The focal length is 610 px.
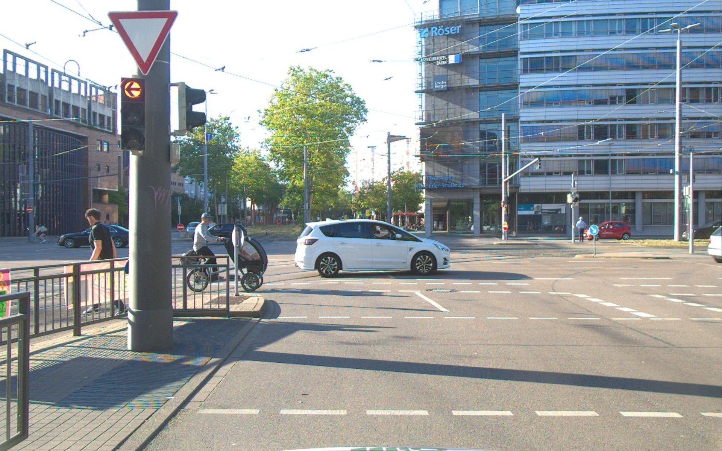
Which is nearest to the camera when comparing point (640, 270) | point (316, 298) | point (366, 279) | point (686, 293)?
point (316, 298)

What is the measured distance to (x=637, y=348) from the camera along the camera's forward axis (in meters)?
7.71

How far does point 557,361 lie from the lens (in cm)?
697

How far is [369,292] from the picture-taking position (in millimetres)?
13581

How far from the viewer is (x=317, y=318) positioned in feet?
32.9

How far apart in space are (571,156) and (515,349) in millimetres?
55790

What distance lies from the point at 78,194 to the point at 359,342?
7804cm

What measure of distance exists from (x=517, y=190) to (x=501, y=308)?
2074 inches

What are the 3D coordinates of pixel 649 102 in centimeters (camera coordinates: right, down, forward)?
(2757, -1111, 5925)

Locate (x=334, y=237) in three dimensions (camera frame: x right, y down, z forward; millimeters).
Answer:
(-947, 442, 17949)

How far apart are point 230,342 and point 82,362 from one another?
177 centimetres

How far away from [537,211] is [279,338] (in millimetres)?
57421

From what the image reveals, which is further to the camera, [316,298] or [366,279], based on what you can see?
[366,279]

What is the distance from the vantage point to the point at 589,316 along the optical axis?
1034 centimetres

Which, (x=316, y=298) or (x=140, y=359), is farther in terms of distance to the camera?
(x=316, y=298)

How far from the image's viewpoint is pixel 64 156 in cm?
7262

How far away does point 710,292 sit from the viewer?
14036 mm

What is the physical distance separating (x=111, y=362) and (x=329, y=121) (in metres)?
63.6

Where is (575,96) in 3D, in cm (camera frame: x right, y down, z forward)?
(2056, -1176, 5975)

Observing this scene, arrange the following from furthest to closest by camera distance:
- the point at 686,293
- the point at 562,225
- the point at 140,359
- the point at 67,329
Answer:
1. the point at 562,225
2. the point at 686,293
3. the point at 67,329
4. the point at 140,359

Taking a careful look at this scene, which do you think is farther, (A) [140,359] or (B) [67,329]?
(B) [67,329]

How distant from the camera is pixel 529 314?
34.8 feet

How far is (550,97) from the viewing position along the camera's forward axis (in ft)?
197
